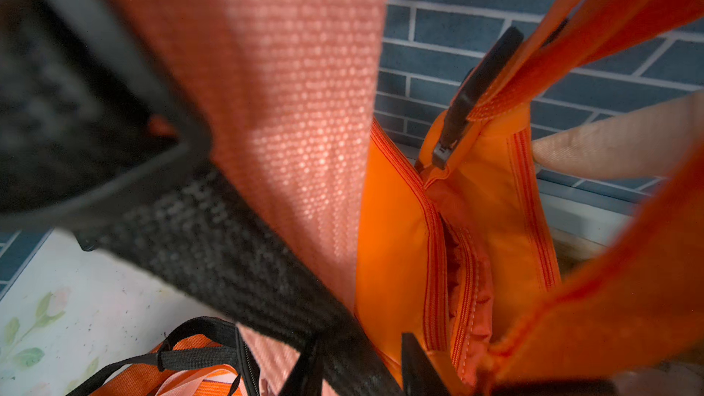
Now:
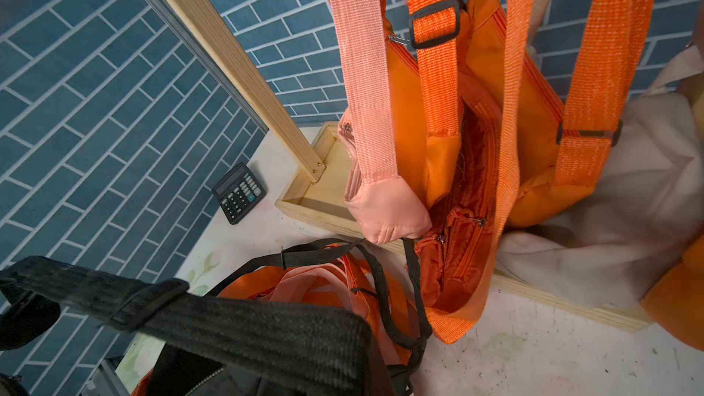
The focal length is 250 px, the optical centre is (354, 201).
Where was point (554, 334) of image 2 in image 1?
out of view
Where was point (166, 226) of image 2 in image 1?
out of view
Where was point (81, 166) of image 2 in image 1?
out of view
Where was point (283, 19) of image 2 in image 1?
out of view
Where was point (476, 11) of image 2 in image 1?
[493, 122]
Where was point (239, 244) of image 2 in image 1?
[98, 286]
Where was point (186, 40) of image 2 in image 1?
out of view
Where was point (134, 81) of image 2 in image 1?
out of view
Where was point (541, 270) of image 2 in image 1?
out of view
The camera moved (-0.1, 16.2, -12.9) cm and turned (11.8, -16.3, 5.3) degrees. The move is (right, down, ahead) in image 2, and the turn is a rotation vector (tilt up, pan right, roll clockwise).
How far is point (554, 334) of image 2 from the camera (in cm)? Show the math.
In image 1: out of view, so can't triangulate
Estimated depth ≈ 29.5 cm
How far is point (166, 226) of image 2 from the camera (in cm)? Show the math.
In image 1: out of view, so can't triangulate
Estimated depth ≈ 66.8 cm
